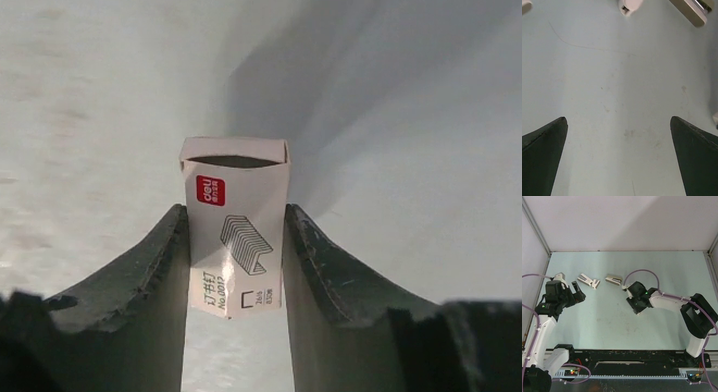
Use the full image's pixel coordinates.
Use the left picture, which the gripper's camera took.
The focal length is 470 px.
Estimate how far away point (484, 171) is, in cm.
16.4
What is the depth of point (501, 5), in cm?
14.0
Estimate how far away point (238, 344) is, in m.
0.198
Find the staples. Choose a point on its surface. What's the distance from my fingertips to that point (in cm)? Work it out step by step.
Where the fingertips would meet: pixel (234, 213), depth: about 14.9 cm
Staples: pixel (234, 175), depth: about 12.8 cm
Forward = object depth - fingertip depth = 12.8 - 14.9 = -2.1 cm
Right of the fingertips: about 0.0 cm
Down from the fingertips: about -1.3 cm
Straight-line distance = sqrt(forward^2 + right^2 + down^2) = sqrt((-2.1)^2 + 0.0^2 + (-1.3)^2) = 2.5 cm
